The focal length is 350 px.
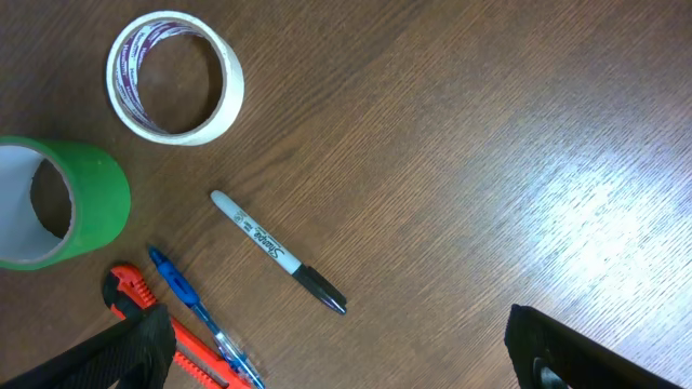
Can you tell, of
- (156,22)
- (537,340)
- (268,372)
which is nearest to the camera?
(537,340)

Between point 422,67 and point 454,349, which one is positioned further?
point 454,349

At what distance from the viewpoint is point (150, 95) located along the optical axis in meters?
0.268

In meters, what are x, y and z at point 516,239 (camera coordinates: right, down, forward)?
(0.132, 0.035, 0.267)

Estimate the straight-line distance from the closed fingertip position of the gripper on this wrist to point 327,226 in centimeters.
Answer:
17.7

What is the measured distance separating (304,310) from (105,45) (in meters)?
0.256

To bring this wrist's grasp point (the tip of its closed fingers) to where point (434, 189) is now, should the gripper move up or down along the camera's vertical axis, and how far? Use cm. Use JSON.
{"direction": "up", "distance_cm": 3.8}

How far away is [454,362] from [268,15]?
0.996ft

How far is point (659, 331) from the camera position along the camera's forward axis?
270mm

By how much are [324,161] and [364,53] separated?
0.278ft

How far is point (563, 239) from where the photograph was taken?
265mm

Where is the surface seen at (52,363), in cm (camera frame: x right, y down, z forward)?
(-5.2, 3.1, 6.3)

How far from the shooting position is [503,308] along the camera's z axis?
10.73 inches

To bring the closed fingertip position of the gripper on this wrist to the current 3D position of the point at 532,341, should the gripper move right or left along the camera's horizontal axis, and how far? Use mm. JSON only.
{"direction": "right", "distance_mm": 46}

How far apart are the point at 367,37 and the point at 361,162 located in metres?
0.092

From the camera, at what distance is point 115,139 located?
27.2 centimetres

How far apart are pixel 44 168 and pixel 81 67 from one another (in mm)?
85

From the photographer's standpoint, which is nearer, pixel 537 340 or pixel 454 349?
pixel 537 340

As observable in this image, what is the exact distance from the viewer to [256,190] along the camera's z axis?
0.889 feet

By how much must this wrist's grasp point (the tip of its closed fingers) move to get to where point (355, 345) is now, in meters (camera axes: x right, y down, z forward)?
(0.010, 0.087, 0.185)

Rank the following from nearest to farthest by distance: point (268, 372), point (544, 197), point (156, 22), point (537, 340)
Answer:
1. point (537, 340)
2. point (156, 22)
3. point (544, 197)
4. point (268, 372)

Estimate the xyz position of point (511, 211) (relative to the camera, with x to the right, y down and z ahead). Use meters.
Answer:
(0.128, 0.013, 0.264)

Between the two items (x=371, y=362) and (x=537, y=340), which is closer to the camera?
(x=537, y=340)

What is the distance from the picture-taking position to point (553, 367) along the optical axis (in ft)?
0.248

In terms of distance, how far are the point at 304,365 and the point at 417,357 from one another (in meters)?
0.092

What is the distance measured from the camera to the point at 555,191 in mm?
262

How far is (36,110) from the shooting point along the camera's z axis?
0.897 feet
